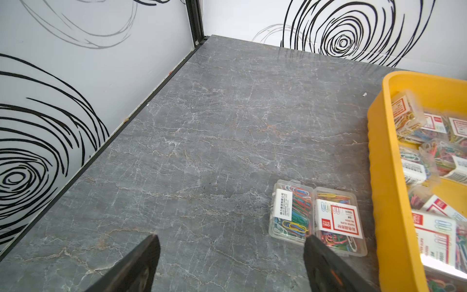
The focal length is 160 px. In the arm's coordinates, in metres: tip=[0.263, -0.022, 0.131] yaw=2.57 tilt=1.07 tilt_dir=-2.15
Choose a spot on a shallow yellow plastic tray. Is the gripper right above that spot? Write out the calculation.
Shallow yellow plastic tray: pixel (398, 81)
Where the gripper would land: (231, 254)
Offset right in the image ≈ 0.280 m
Offset up in the image ≈ 0.228 m
Image right, in the arm's axes = (cos(yaw), sin(yaw)) = (cos(2.57), sin(2.57)) = (-0.841, 0.541)
Image up, in the arm's axes = (-sin(yaw), cos(yaw)) = (-0.541, -0.841)
Move = offset right × image right + offset up × image up = 0.280 × (-0.841, 0.541) + 0.228 × (-0.541, -0.841) = (-0.359, -0.040) m
Goal = tip + move = (0.263, -0.022) + (-0.359, -0.040) = (-0.096, -0.062) m
Length of the move = √((-0.359)² + (-0.040)²) = 0.361 m
Lined up (within 0.02 m)? 0.361 ≥ 0.02, so no
